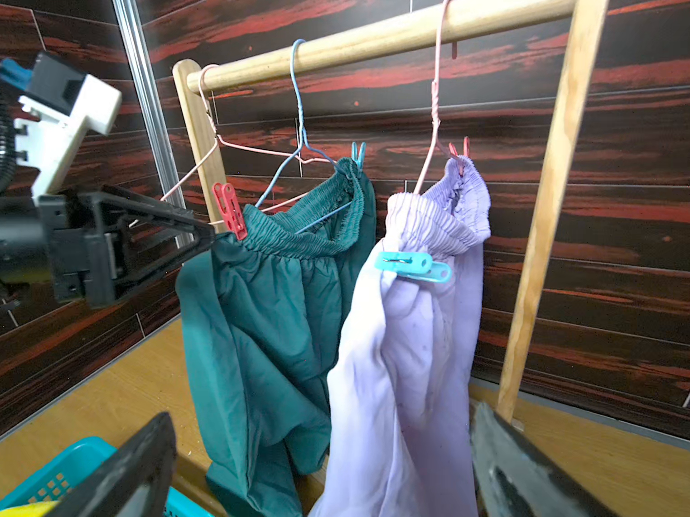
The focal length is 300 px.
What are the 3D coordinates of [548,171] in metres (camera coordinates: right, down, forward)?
(0.156, -0.064, 0.252)

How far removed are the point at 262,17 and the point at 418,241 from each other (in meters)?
0.565

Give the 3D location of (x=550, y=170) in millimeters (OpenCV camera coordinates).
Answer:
(157, -64, 251)

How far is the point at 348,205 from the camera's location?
1.573 ft

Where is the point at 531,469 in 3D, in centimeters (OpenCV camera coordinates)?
(4.1, 4.4, 7.3)

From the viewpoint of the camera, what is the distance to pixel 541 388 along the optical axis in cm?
61.9

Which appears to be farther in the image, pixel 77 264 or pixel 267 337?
pixel 267 337

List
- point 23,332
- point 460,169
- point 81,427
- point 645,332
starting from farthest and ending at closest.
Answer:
point 23,332 → point 81,427 → point 645,332 → point 460,169

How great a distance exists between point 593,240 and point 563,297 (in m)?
0.099

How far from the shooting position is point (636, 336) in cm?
51.9

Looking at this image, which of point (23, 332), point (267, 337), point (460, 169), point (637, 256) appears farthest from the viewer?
point (23, 332)

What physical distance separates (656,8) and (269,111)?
1.878 feet

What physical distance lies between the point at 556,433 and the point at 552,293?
21.9 centimetres

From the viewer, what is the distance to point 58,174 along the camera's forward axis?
0.626 feet

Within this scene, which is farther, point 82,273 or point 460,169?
point 460,169

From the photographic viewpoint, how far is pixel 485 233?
350mm

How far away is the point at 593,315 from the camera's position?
1.747 feet

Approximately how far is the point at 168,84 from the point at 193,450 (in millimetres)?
779

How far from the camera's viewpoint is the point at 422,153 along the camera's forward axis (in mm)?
540

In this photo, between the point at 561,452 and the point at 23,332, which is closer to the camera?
the point at 561,452

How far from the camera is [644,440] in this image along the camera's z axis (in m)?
0.540

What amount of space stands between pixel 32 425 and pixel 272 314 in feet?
2.104

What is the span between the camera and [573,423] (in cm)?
56.8
